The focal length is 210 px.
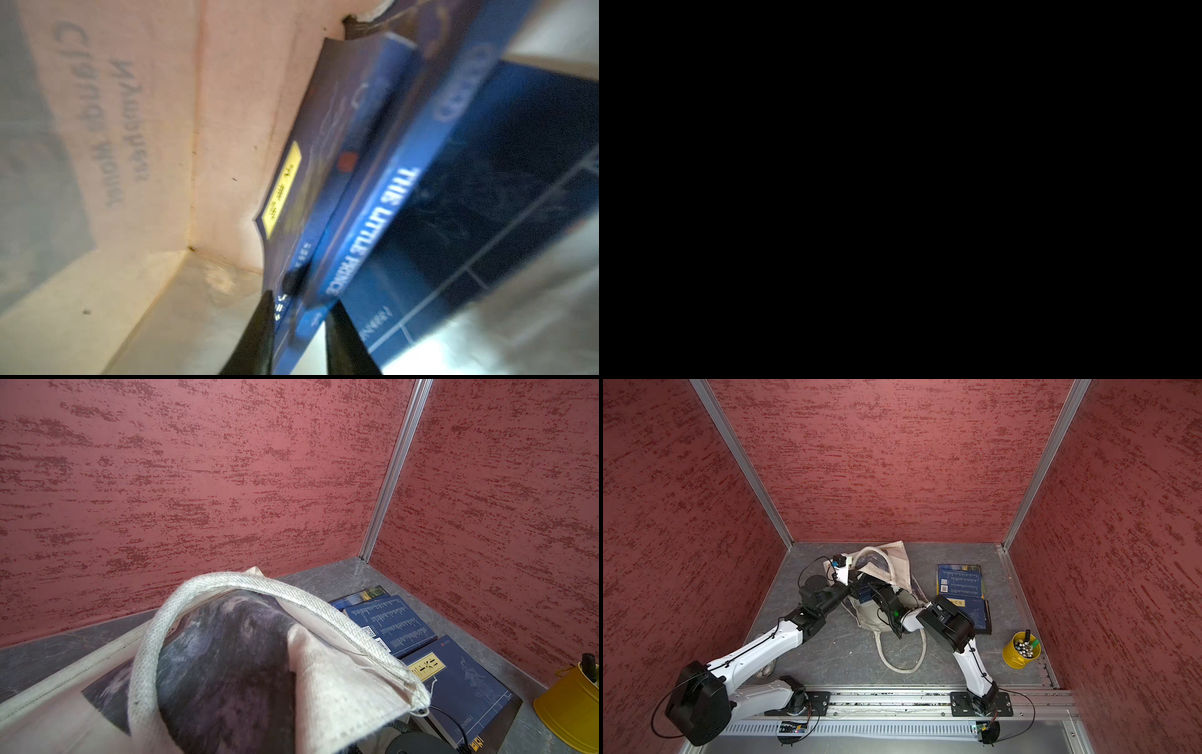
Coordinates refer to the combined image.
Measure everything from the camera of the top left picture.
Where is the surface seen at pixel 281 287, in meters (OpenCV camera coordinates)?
(-0.006, 0.041, 0.090)

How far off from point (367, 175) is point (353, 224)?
0.01 meters

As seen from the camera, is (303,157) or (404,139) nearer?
(404,139)

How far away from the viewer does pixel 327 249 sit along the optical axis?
74mm

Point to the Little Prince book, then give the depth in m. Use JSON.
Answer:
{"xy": [367, 234], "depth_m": 0.064}

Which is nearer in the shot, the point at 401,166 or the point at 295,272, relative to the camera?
the point at 401,166

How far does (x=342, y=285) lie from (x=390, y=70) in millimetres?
65

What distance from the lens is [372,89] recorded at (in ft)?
0.21

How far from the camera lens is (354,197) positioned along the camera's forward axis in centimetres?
6.7

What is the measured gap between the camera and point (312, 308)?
7.7 cm

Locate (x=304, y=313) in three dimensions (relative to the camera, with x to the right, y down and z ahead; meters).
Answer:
(0.003, 0.044, 0.078)

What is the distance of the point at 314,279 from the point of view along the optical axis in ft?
0.25

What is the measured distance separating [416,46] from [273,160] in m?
0.13

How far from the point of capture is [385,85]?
6.2 cm

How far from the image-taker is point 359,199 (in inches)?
2.52

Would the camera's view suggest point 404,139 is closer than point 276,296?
Yes

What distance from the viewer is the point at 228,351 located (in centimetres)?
17.9
